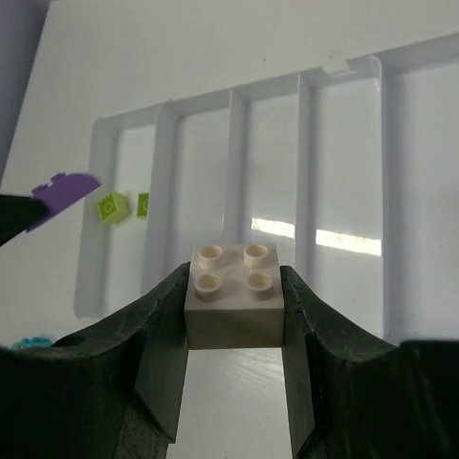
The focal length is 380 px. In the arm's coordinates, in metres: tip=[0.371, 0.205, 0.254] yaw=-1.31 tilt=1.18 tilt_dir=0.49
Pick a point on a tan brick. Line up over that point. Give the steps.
Tan brick: at (234, 296)
Spot straight below the gripper: (237, 274)
Offset right in the picture: about 0.013 m
Offset up in the picture: about -0.011 m
Picture right, in the arm's axes = (cos(yaw), sin(yaw)) = (cos(-1.31), sin(-1.31)) = (0.258, -0.966)
Picture up, in the arm's axes = (-sin(yaw), cos(yaw)) = (0.966, 0.258)
Move = offset right * picture right + offset up * picture up = 0.013 * (0.258, -0.966) + (-0.011) * (0.966, 0.258) = (-0.007, -0.015) m
Target = tip + move = (0.371, 0.205) + (-0.007, -0.015) = (0.364, 0.190) m
Distance to move = sqrt((-0.007)^2 + (-0.015)^2) = 0.017 m
Lined up to begin with (within 0.02 m)? 0.017 < 0.02, so yes
